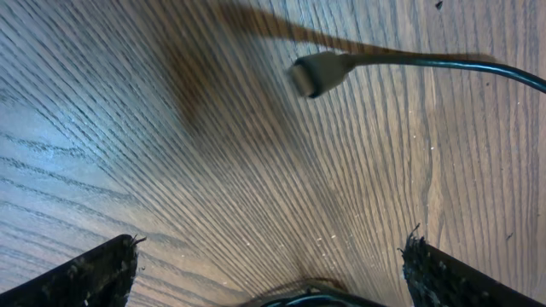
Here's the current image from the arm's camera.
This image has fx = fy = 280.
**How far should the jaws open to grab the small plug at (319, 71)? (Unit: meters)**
0.017 meters.

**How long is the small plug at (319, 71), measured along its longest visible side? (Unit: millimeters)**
28 millimeters.

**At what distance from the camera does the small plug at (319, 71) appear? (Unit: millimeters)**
122 millimeters.

